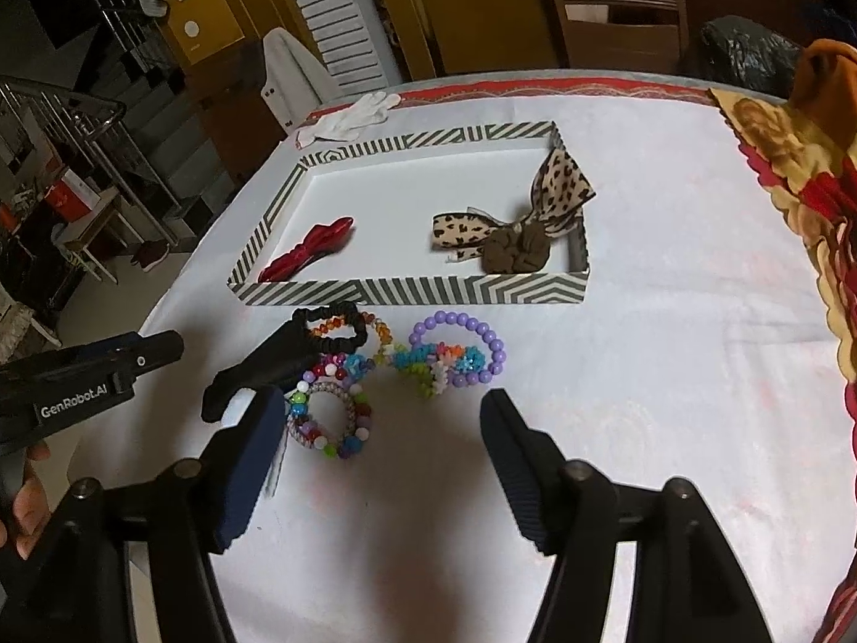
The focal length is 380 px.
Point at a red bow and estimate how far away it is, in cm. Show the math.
Location: (325, 240)
Edge pixels: (259, 275), (352, 223)
Apparent size = sqrt((352 - 259)**2 + (275 - 223)**2) = 107 px
True size ~ 10.4 cm
Distance = focal length * true size / apparent size = 380 * 10.4 / 107 = 36.9 cm
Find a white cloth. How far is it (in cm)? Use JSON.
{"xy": [339, 126], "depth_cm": 58.5}
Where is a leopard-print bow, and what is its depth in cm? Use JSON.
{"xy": [558, 193], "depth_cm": 26.3}
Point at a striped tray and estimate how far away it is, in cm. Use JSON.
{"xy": [534, 288], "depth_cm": 25.9}
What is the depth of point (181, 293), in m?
0.451
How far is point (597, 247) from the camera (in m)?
0.288
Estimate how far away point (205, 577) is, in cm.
4.7
